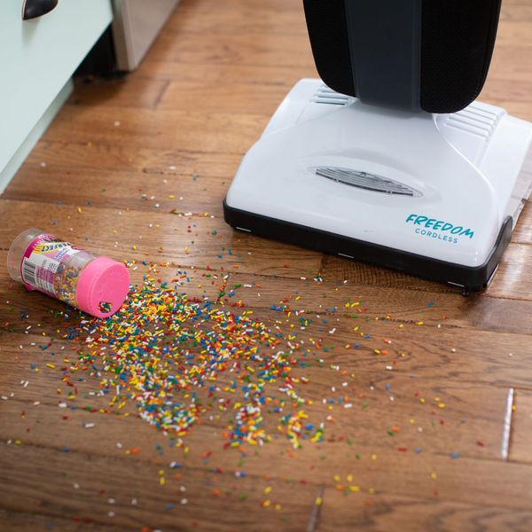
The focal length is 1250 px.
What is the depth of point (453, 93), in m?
1.175
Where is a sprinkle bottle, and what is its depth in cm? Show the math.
Location: (68, 273)
Opposite edges: (10, 248), (126, 296)
Size in pixels = √((126 − 10)² + (296 − 248)²) = 126 px
Physical size ≈ 12.2 cm
Distance = focal length × physical size / size in pixels = 1250 × 12.2 / 126 = 121.0 cm
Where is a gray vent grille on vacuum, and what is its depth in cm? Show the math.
Location: (366, 181)
Opposite edges: (315, 168), (421, 194)
Size in pixels = √((421 − 315)² + (194 − 168)²) = 109 px
Physical size ≈ 10.9 cm
Distance = focal length × physical size / size in pixels = 1250 × 10.9 / 109 = 125.0 cm
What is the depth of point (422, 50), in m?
1.149
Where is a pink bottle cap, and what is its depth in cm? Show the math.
Location: (102, 287)
Opposite edges: (89, 313), (115, 261)
Size in pixels = √((115 − 89)² + (313 − 261)²) = 58 px
Physical size ≈ 5.6 cm
Distance = focal length × physical size / size in pixels = 1250 × 5.6 / 58 = 120.7 cm
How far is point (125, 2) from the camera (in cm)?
153.1
